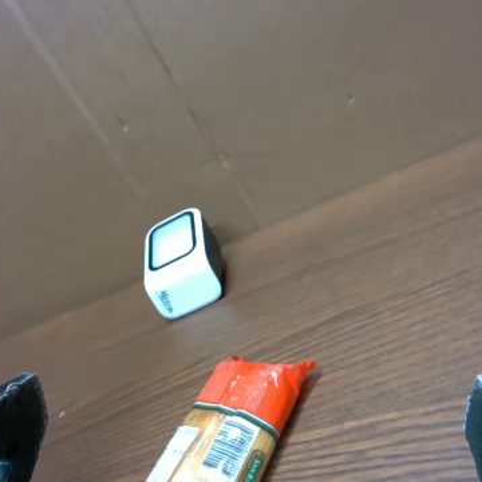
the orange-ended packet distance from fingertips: 0.226 m
